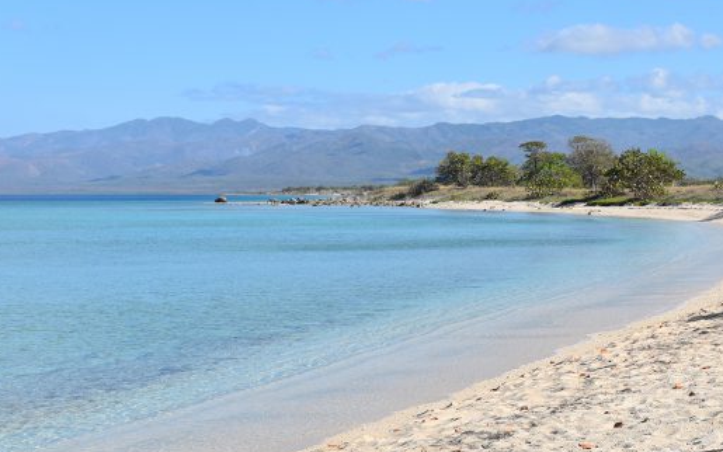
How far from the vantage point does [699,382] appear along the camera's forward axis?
13478 mm

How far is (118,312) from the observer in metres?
29.2

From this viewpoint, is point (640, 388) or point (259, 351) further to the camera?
point (259, 351)

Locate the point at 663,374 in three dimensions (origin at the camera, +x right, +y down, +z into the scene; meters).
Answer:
(4.79, 2.35, 14.53)

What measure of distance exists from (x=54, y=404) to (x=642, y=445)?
10.2m

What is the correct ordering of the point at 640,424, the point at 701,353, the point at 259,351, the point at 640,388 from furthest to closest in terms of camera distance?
the point at 259,351, the point at 701,353, the point at 640,388, the point at 640,424

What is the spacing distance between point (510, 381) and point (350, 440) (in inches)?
167

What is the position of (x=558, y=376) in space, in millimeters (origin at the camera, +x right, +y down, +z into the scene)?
(3330, 2558, 15557)

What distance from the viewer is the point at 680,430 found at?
10798 mm

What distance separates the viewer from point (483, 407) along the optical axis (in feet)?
44.6

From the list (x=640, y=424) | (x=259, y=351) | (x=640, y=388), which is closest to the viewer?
(x=640, y=424)

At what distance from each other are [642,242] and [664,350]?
44.1 m

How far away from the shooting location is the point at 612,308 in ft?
87.0

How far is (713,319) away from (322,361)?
350 inches

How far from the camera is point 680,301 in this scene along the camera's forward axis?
89.4 feet

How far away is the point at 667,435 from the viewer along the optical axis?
1062cm

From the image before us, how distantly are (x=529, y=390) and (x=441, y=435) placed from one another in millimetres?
3074

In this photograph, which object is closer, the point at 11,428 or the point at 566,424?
the point at 566,424

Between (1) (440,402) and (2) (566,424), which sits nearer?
(2) (566,424)

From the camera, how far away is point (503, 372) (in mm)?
17139

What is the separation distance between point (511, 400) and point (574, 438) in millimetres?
3004

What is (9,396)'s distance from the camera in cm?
1680

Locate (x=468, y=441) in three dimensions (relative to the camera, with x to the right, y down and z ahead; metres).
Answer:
(1.33, 2.68, 11.43)
